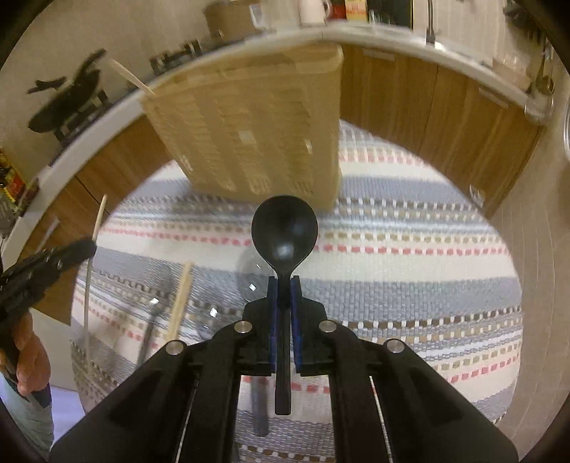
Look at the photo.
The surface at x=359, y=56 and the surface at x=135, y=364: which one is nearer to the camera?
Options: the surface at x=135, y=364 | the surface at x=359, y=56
the surface at x=135, y=364
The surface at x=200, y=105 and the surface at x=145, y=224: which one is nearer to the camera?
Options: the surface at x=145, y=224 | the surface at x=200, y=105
the surface at x=200, y=105
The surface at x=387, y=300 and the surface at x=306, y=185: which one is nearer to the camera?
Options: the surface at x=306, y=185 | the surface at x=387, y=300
the surface at x=387, y=300
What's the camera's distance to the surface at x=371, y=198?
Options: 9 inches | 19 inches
9 inches
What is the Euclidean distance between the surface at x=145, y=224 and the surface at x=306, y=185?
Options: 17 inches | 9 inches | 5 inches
9 inches
